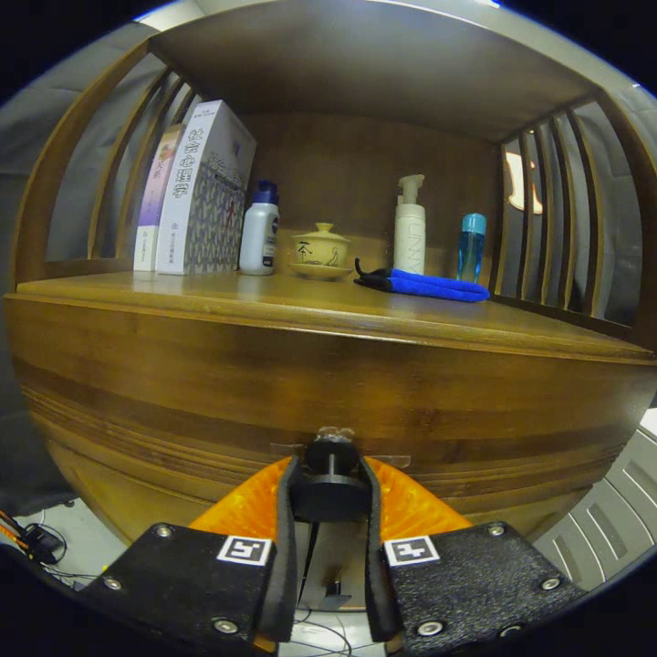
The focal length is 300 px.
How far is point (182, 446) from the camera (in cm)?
15.3
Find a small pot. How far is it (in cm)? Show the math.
Pixel: (323, 247)
Endpoints: (294, 241), (348, 246)
Size in pixels = √((348 - 294)² + (246 - 241)²) = 54 px
Actual size ≈ 6.6 cm
Depth = focal length × actual size / size in pixels = 300 × 6.6 / 54 = 36.7 cm
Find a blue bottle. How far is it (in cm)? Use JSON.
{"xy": [473, 222], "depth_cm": 35.1}
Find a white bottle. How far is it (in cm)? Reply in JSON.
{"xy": [408, 213], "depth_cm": 36.9}
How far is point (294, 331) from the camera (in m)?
0.13
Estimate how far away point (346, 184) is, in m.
0.43
